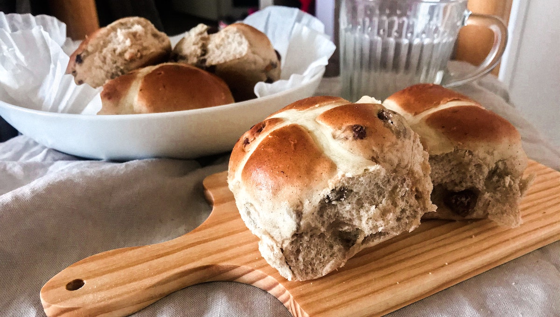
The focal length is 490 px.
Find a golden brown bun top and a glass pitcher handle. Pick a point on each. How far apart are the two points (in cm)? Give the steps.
Golden brown bun top: at (317, 147), depth ≈ 20.2 cm
Glass pitcher handle: at (493, 51), depth ≈ 35.4 cm
Offset across the image ≈ 15.5 cm
Depth offset = 35.4 - 20.2 = 15.2 cm
Total distance = √(offset across the image² + depth offset²) = √(15.5² + 15.2²) = 21.7 cm
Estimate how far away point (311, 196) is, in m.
0.19
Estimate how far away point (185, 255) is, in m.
0.22
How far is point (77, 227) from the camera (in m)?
0.25
